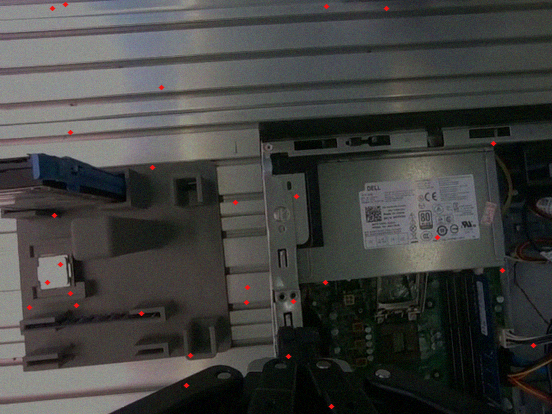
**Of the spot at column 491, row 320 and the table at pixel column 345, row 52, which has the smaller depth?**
the spot at column 491, row 320

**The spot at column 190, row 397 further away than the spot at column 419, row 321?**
no

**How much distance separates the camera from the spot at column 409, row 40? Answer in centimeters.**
around 38.9 centimetres

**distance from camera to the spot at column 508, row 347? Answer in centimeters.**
around 33.8 centimetres

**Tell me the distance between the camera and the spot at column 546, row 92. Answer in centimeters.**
around 38.9 centimetres

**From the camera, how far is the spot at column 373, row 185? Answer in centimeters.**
around 22.1 centimetres

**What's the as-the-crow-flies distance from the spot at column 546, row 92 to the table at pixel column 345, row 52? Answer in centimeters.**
around 23.7 centimetres

